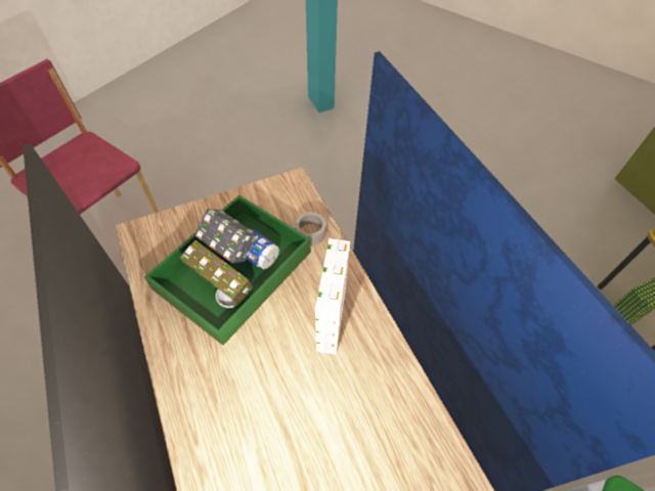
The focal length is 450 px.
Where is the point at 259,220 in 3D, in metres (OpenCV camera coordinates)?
(-0.228, -0.084, 1.497)

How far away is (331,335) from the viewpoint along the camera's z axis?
114.2cm

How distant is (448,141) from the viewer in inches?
47.55

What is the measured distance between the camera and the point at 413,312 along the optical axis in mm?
1843

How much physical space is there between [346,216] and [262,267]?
1236 millimetres

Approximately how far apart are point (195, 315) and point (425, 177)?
79.4cm

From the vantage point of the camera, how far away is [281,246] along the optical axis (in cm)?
145.3

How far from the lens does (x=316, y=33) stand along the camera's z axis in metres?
2.62

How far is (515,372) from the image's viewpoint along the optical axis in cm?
128.9

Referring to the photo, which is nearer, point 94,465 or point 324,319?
point 94,465

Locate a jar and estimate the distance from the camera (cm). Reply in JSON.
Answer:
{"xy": [263, 252], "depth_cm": 133.8}

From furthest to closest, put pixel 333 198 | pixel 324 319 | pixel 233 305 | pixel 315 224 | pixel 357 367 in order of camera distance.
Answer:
1. pixel 333 198
2. pixel 315 224
3. pixel 233 305
4. pixel 357 367
5. pixel 324 319

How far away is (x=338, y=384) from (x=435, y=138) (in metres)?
0.73

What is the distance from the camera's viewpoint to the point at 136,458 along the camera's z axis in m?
1.10

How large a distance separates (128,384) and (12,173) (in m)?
1.35

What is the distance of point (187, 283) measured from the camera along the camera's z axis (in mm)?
1366

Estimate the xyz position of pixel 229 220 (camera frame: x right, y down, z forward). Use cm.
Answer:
(-29.2, -7.5, 133.4)

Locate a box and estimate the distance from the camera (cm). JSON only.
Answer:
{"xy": [332, 296], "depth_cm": 105.4}
